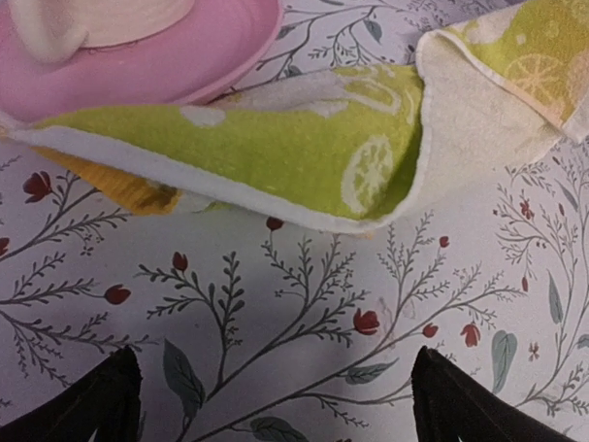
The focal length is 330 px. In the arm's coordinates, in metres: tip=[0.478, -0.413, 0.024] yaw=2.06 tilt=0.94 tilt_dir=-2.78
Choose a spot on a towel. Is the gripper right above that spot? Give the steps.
Towel: at (343, 150)
Spot straight below the gripper: (268, 370)
Offset right in the picture ≈ 0.022 m
Offset up in the picture ≈ 0.072 m
Picture right, in the arm's axes = (cos(yaw), sin(yaw)) = (cos(2.06), sin(2.06)) = (-0.470, 0.883)
Picture up, in the arm's axes = (-sin(yaw), cos(yaw)) = (-0.883, -0.470)
Move = offset right × picture right + offset up × picture up = 0.022 × (-0.470, 0.883) + 0.072 × (-0.883, -0.470) = (-0.074, -0.014) m
Target = tip + move = (0.478, -0.413) + (-0.074, -0.014) = (0.404, -0.427) m
Length of the move = √((-0.074)² + (-0.014)²) = 0.075 m
Lined up (within 0.02 m)? 0.075 ≥ 0.02, so no
